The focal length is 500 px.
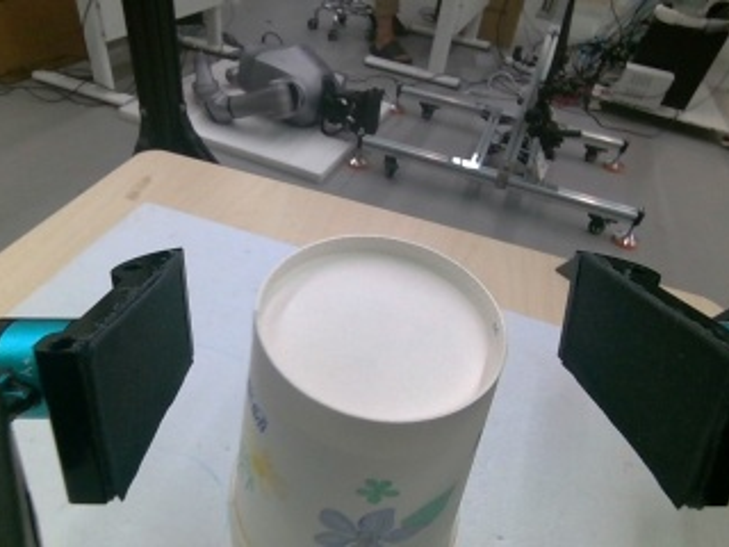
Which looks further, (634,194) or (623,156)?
(623,156)

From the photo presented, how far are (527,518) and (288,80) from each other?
163.9cm

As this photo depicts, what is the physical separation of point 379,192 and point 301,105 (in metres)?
0.422

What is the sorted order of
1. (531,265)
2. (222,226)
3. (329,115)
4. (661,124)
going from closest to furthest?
(222,226) < (531,265) < (329,115) < (661,124)

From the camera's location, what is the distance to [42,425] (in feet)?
0.868

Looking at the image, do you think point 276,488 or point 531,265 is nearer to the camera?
point 276,488

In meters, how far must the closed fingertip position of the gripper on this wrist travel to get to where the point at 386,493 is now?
0.041

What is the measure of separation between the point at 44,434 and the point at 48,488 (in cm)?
3.3

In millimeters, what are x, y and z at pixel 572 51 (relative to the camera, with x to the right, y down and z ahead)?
(1076, -1153, 2622)

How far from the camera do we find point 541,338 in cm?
37.2

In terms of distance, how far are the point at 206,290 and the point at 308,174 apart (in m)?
1.323

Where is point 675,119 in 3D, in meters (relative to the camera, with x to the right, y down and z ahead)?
(1.399, -0.695, 2.310)

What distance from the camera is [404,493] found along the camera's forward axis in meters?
0.090

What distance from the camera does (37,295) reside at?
0.332 metres

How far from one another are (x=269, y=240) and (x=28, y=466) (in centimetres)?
23.3

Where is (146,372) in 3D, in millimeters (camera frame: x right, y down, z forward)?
(-37, 17, 81)

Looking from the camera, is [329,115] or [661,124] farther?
[661,124]

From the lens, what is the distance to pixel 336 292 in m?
0.102

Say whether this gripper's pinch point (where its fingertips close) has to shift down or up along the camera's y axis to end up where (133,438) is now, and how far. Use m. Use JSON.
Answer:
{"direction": "down", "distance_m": 0.019}

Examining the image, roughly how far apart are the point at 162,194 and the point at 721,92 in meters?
3.107

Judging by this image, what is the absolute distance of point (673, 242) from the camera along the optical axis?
1602 mm

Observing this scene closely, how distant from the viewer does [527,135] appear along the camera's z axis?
5.355 feet

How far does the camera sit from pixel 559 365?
354 millimetres

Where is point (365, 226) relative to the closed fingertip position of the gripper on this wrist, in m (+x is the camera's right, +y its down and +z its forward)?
(-0.002, -0.051, 0.352)

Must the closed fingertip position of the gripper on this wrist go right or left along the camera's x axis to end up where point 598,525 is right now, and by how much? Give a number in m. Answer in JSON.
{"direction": "right", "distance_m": 0.123}

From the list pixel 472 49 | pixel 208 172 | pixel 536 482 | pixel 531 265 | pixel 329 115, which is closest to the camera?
pixel 536 482

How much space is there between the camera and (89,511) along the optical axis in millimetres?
237
